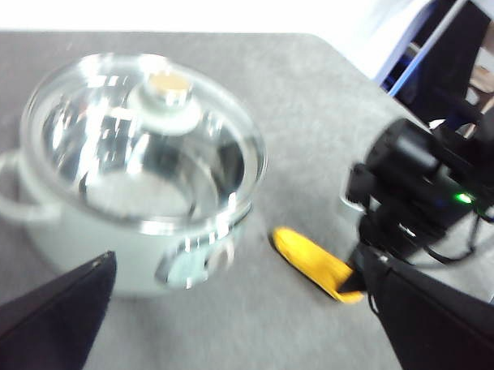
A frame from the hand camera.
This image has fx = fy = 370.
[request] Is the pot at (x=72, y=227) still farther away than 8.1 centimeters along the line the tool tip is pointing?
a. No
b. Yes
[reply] b.
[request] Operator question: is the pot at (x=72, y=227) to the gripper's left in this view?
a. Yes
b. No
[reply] a.
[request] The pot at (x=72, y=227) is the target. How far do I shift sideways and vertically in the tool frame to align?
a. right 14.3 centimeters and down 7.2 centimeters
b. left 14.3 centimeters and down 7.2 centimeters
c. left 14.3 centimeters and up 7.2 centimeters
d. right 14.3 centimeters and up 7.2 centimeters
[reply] b.
